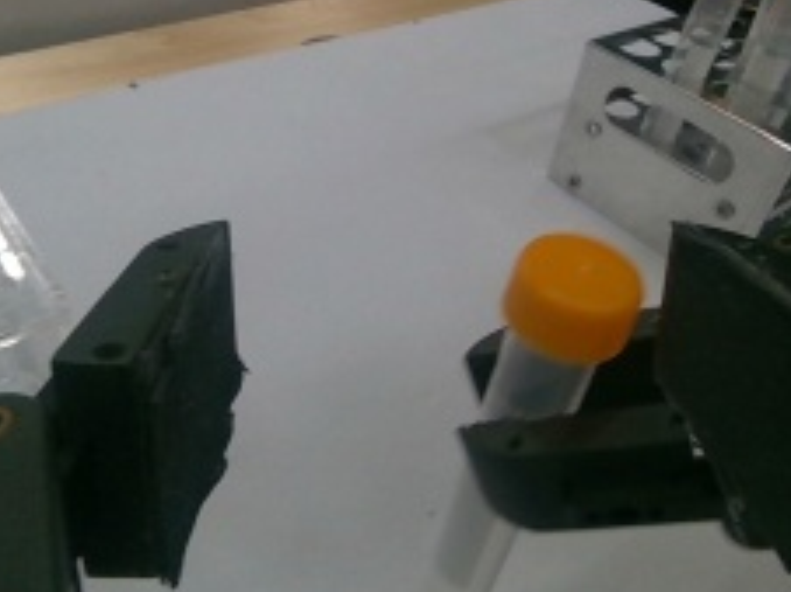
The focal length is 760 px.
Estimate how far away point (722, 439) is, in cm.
8.8
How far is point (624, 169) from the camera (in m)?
0.344
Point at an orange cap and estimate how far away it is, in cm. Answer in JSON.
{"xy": [575, 292], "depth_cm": 12.0}
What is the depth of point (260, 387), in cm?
26.4
